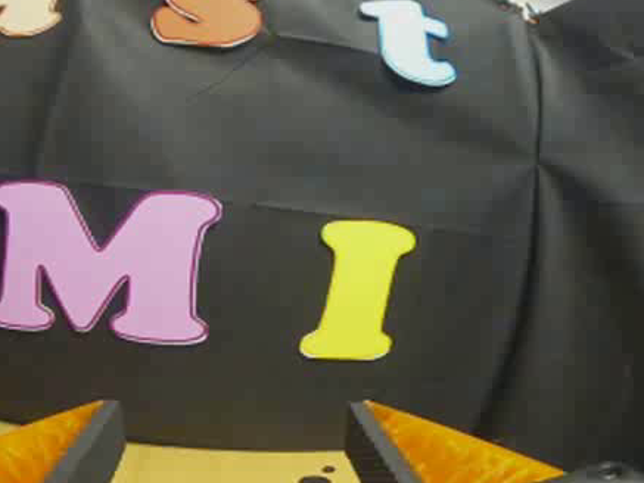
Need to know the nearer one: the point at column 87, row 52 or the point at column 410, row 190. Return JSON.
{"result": "point at column 87, row 52"}
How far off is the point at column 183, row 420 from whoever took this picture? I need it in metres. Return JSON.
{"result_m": 0.699}
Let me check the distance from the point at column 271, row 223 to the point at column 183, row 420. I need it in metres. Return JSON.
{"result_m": 0.421}
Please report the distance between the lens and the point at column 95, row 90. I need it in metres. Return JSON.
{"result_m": 0.620}
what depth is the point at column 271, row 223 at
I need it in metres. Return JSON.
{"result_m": 0.719}
